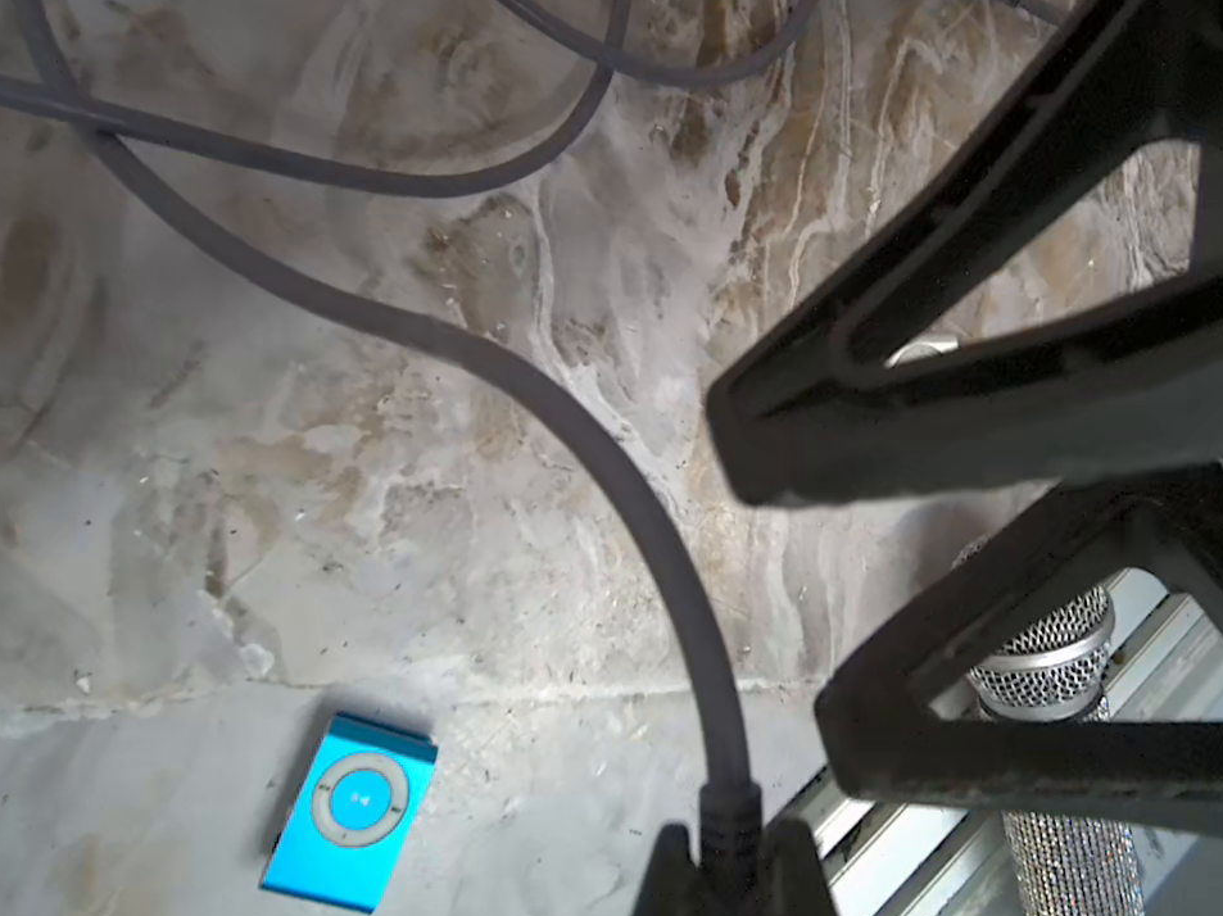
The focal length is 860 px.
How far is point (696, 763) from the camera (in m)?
0.260
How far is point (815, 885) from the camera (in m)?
0.083
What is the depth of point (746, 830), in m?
0.088
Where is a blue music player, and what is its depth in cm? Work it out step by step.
Location: (371, 767)
Opposite edges: (301, 796), (406, 839)
Span in the image = √((406 - 301)² + (839 - 796)²) = 113 px
Actual span ≈ 2.7 cm
Depth = focal length × actual span / span in the image = 860 × 2.7 / 113 = 20.5 cm
